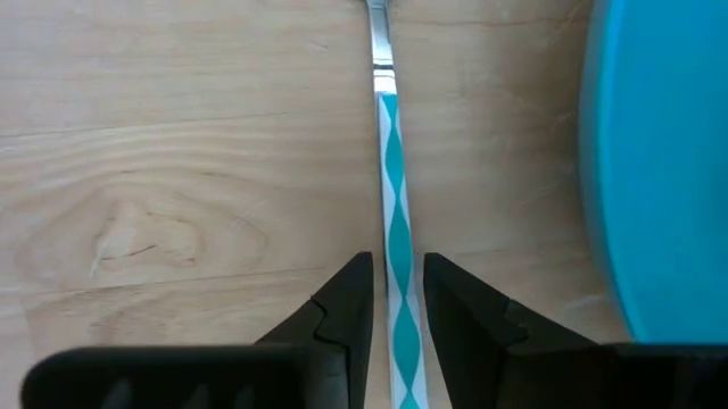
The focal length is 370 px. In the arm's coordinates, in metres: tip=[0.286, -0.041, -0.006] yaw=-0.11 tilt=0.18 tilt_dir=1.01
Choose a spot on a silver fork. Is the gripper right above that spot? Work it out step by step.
Silver fork: pixel (405, 328)
Where the gripper would land: (400, 272)
Gap right in the picture ≈ 0.001 m
Gap up in the picture ≈ -0.017 m
Picture right, in the arm's axes = (cos(yaw), sin(yaw)) = (cos(-0.11), sin(-0.11)) = (0.994, -0.110)
Picture up, in the arm's axes = (-sin(yaw), cos(yaw)) = (0.110, 0.994)
Move = gap right × picture right + gap up × picture up = 0.001 × (0.994, -0.110) + (-0.017) × (0.110, 0.994) = (-0.001, -0.017) m
Goal = tip + move = (0.286, -0.041) + (-0.001, -0.017) = (0.285, -0.058) m
Length of the move = √((-0.001)² + (-0.017)²) = 0.017 m
Lined up (within 0.02 m)? 0.017 < 0.02, so yes
